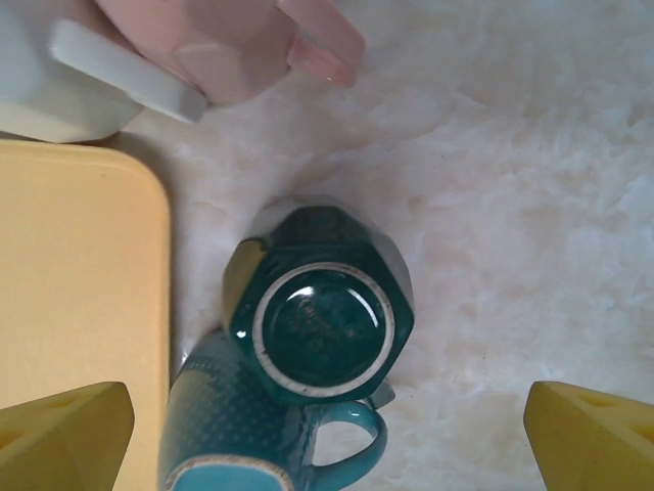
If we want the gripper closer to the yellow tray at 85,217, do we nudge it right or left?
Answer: left
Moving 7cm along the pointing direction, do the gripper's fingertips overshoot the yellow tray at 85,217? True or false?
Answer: false
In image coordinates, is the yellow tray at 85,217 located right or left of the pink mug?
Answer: left
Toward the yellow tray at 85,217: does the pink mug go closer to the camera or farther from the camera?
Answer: farther
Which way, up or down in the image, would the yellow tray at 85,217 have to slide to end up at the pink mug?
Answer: up
